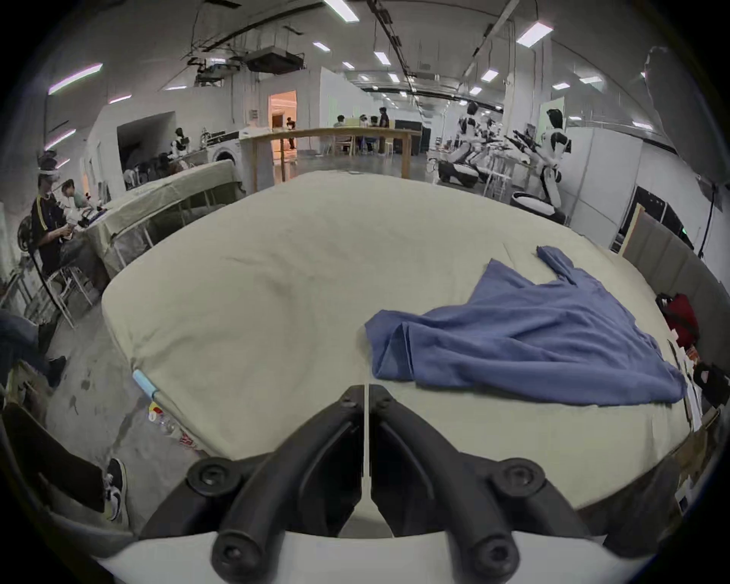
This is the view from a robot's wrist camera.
What's the range from the camera to point (432,173)? A rough figure will do.
3425 millimeters.
How do point (315,400) and point (397,169) compare, which is closer to the camera?
Point (315,400).
Do you think point (531,262) or point (230,184) is closer to the camera?
Point (531,262).
What's the distance to point (392,253) from the camera position? A rough figure will do.
379 millimeters.
Range to point (363,234)? A rough figure will do.
439 millimeters.
How far from point (432,173) is point (230,184)? A rough figure will do.
3328 millimeters.
